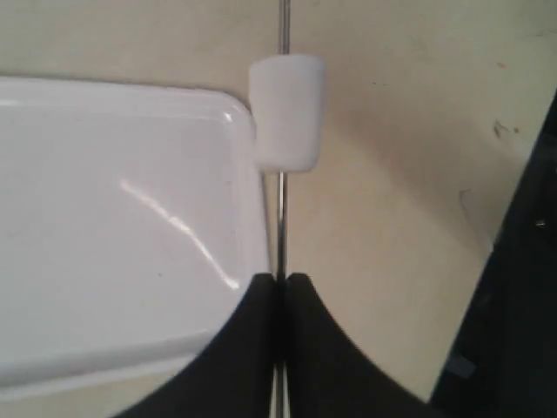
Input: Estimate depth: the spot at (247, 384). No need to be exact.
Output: Around 67mm
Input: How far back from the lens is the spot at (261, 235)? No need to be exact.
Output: Around 322mm
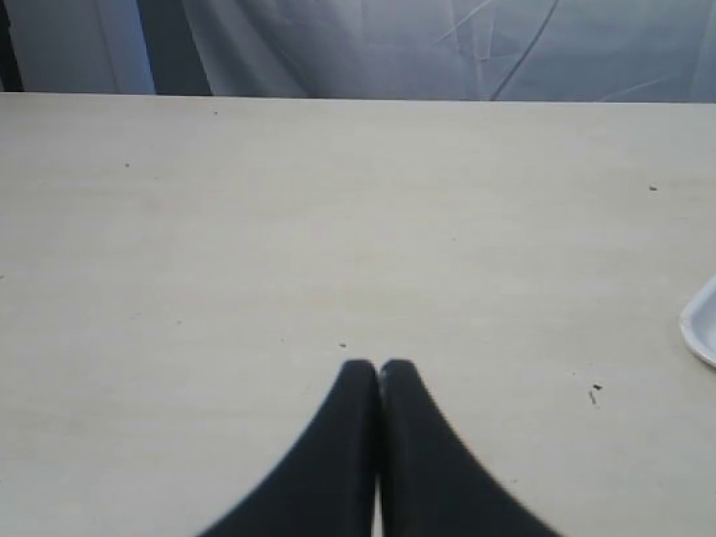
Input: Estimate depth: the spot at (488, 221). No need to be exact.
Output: Around 478mm
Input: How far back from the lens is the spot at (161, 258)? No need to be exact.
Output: Around 442mm
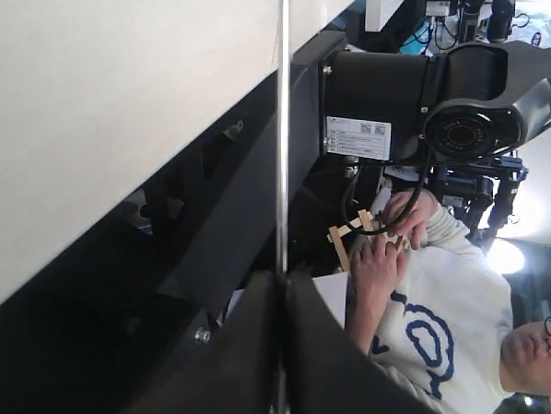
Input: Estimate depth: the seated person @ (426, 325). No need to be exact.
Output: Around 1023mm
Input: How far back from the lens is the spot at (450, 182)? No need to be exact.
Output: Around 1447mm
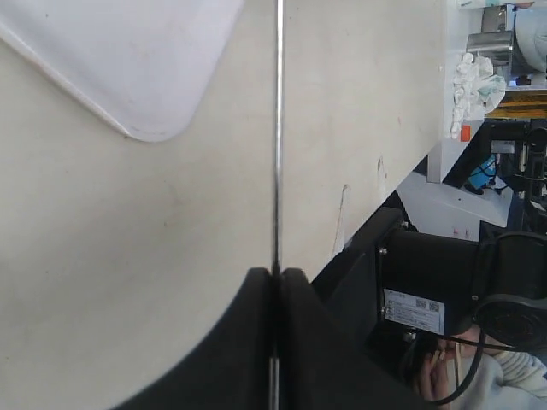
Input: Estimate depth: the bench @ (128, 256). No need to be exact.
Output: Around 192mm
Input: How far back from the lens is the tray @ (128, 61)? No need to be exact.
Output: Around 183mm
